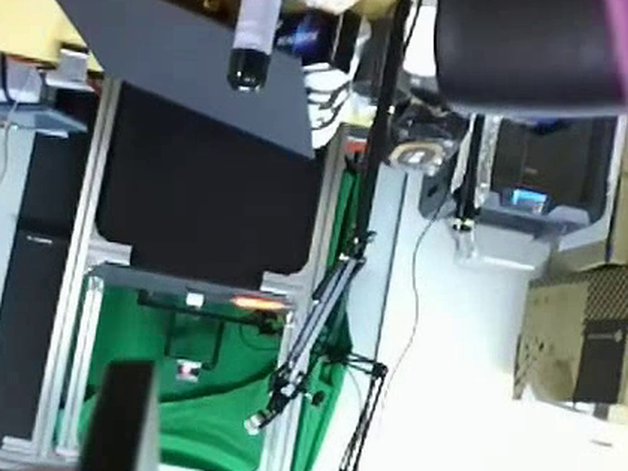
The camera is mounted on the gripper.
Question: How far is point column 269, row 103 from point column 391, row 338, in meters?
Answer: 2.21 metres

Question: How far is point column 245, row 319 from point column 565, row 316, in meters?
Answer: 1.11 metres

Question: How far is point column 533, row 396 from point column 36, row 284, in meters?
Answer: 1.86 metres

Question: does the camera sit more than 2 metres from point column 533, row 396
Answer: Yep

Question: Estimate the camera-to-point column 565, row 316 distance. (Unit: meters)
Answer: 3.85 metres

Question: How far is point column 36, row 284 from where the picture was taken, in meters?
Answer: 4.01 metres

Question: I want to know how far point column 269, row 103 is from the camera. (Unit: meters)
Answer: 1.85 metres

